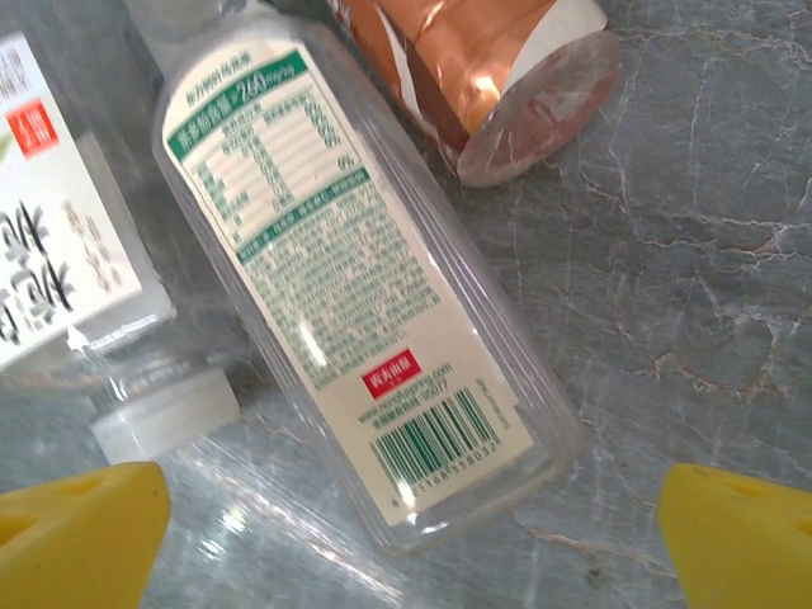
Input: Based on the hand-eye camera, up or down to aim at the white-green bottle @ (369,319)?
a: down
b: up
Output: b
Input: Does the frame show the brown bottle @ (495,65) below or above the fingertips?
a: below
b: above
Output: b
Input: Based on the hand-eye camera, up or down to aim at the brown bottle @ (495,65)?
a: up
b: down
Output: a
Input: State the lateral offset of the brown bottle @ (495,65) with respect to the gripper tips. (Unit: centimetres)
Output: 1.9 cm to the right.
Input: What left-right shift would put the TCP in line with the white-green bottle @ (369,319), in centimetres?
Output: 1.0 cm to the left.
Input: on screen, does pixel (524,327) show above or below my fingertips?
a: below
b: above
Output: b
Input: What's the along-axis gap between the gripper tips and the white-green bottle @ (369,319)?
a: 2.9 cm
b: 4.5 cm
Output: a
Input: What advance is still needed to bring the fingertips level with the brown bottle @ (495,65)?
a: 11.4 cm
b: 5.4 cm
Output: b
